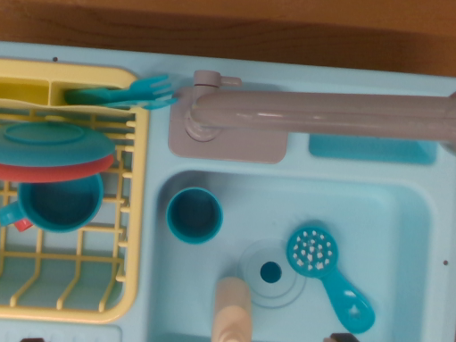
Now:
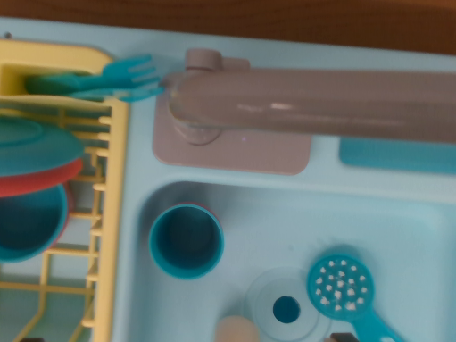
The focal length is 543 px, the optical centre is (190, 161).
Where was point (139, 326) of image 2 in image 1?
[156, 284]
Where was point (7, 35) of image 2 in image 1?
[55, 59]
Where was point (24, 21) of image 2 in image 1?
[67, 48]
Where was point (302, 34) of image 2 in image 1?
[281, 51]
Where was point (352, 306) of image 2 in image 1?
[321, 266]
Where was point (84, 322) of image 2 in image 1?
[117, 278]
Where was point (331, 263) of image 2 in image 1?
[305, 234]
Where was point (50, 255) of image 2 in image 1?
[83, 232]
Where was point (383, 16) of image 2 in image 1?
[346, 37]
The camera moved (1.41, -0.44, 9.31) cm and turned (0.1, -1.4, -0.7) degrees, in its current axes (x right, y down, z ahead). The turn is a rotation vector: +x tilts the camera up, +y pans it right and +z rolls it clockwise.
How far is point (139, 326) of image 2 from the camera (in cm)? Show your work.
Match in image 1: (156, 284)
Lens distortion: small
Corrected for the turn = (156, 284) rotated by (-0.1, 1.4, 0.7) degrees = (168, 284)
Disparity in y = 284 - 326 = -42 px
Pixels from centre = 284 - 161 = 123 px
Depth = (focal length * move down - pixels from centre * move ahead) / disparity = (543 * (-0.44) - 123 * 9.31) / (-42) = (-238.92 - 1145.13) / (-42) = -1384.05 / (-42) = 33.0 cm
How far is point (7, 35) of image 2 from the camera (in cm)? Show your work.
Match in image 1: (55, 59)
Lens distortion: small
Corrected for the turn = (55, 59) rotated by (-0.1, 1.4, 0.7) degrees = (70, 59)
Disparity in x = 70 - 7 = 63 px
Pixels from centre = 70 - 190 = -120 px
Depth = (focal length * move right - pixels from centre * move ahead) / disparity = (543 * 1.41 - (-120) * 9.31) / 63 = (765.63 - (-1117.2)) / 63 = 1882.83 / 63 = 29.9 cm
